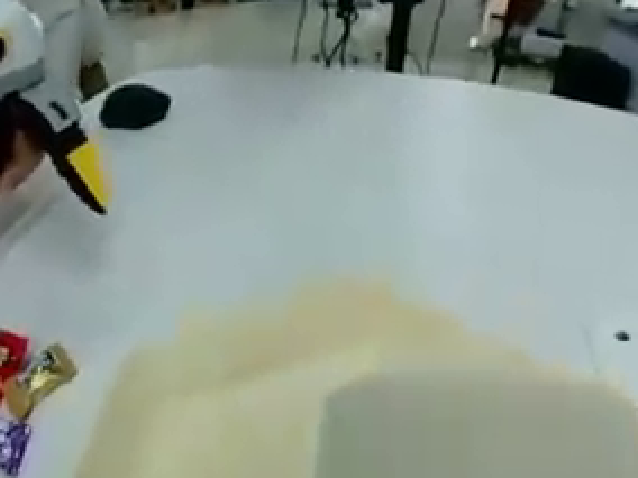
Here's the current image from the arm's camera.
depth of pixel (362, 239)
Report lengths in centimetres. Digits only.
30.4
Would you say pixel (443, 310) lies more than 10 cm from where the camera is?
yes
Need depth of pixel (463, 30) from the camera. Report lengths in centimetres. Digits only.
389.0
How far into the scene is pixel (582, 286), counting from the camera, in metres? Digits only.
0.258
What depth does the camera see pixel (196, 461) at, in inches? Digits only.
6.9
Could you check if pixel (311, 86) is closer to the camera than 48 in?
yes
